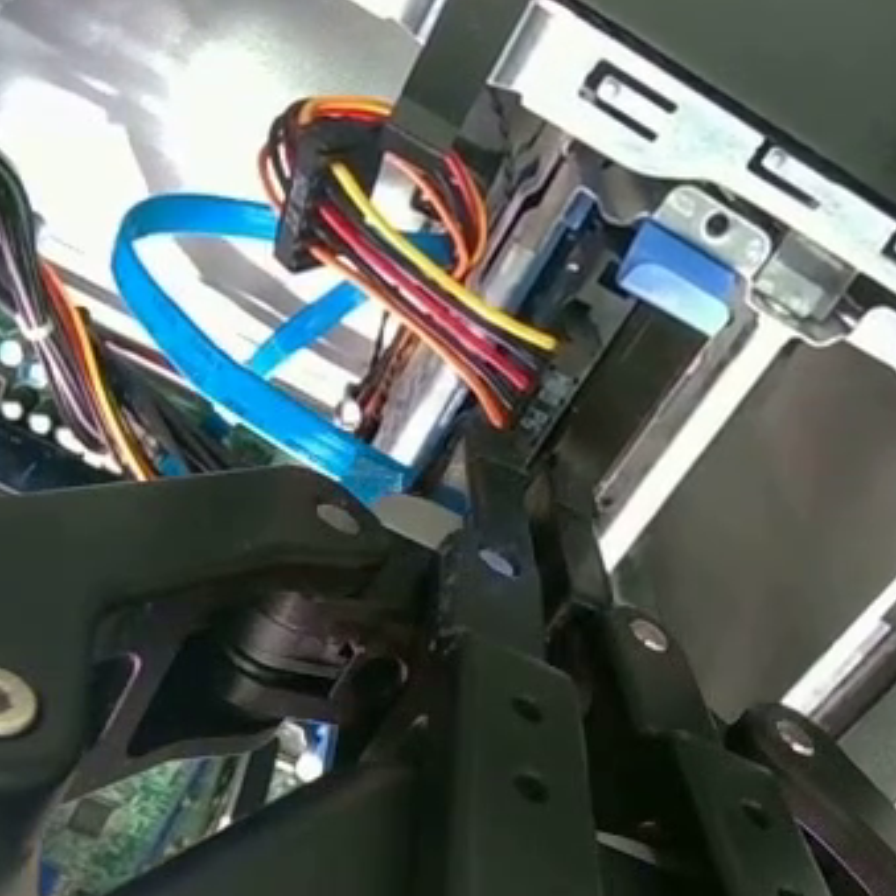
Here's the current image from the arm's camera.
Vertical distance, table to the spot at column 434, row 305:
159 mm
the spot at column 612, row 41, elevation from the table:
173 mm
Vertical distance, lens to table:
317 mm
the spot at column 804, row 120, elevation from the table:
178 mm
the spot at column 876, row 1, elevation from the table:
178 mm
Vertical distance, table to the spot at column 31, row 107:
0 mm
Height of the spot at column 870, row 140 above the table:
178 mm
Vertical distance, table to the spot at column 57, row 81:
0 mm
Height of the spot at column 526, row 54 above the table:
172 mm
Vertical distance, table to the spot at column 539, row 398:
164 mm
